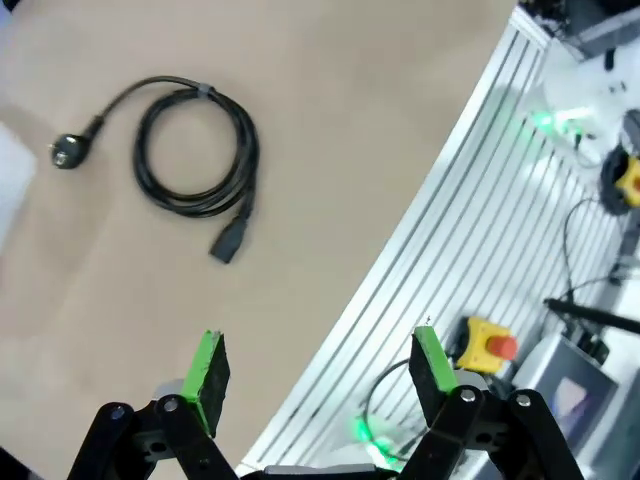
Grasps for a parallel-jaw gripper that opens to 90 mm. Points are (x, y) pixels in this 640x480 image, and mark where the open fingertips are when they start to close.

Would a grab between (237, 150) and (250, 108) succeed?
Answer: No

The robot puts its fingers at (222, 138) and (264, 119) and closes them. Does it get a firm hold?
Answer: Yes

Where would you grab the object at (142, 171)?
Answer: [[184, 120], [216, 72]]

